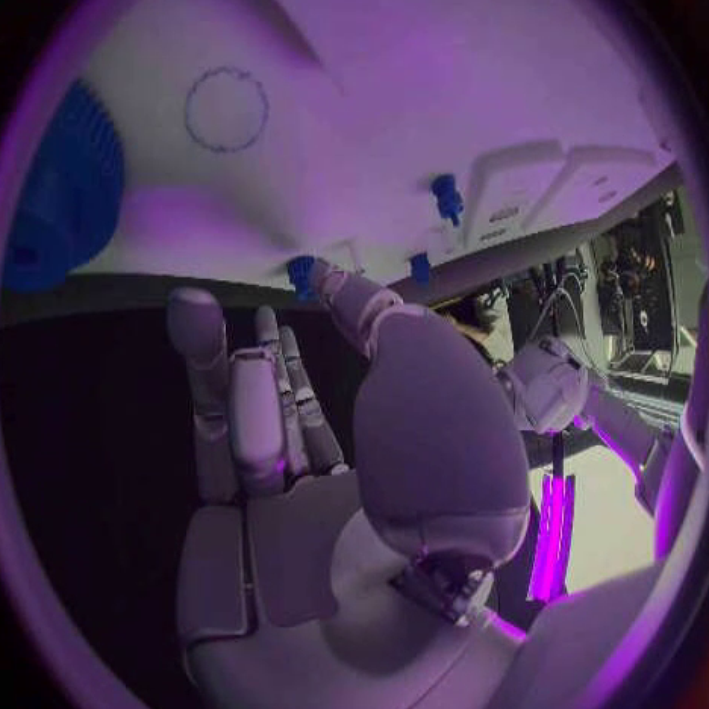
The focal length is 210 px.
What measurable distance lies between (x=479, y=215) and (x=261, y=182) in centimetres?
13.8

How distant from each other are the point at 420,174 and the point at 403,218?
1.50 inches

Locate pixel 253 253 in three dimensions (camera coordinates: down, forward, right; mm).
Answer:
(-47, 106, -59)

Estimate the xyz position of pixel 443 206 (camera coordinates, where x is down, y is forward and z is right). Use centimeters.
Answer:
(-6.3, 9.2, 4.7)

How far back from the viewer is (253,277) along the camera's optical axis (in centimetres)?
13.2

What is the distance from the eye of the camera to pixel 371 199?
0.314ft

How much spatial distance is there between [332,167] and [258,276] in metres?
0.088

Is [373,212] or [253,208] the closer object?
[253,208]

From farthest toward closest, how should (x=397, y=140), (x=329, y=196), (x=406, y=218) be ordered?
(x=406, y=218) > (x=329, y=196) > (x=397, y=140)

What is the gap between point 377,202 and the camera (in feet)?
0.327

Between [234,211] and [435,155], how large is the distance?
0.297ft

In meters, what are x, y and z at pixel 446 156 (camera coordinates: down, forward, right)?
(-0.073, 0.073, 0.043)

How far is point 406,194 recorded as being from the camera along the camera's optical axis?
9.8cm

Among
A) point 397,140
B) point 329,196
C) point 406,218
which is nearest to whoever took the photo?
point 397,140

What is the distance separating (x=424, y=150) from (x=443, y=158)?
0.012 meters

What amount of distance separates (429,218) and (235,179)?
0.122 metres

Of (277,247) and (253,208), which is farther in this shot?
(277,247)

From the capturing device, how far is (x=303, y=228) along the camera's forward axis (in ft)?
0.336

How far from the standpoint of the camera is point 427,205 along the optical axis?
0.365 ft

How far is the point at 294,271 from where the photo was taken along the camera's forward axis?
13.2 centimetres

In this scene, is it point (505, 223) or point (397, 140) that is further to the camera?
point (505, 223)

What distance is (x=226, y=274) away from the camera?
11.2 centimetres

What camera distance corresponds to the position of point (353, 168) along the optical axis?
2.86 inches
